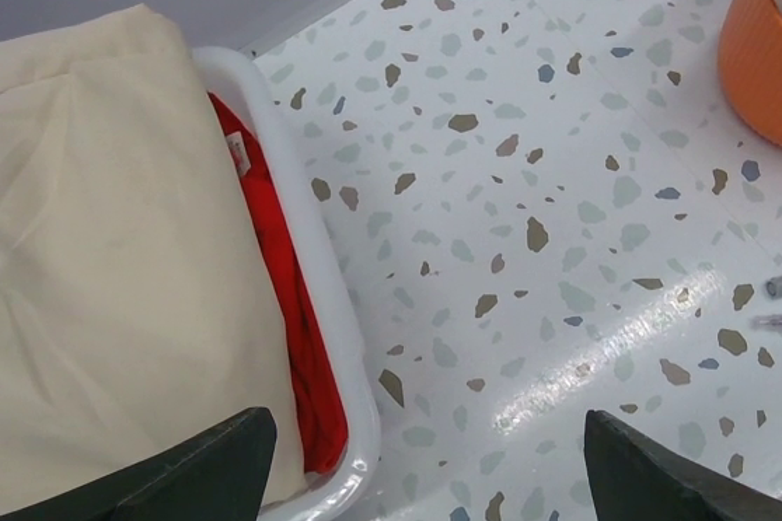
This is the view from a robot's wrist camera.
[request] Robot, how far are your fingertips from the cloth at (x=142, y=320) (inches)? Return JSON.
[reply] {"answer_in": 5.9}
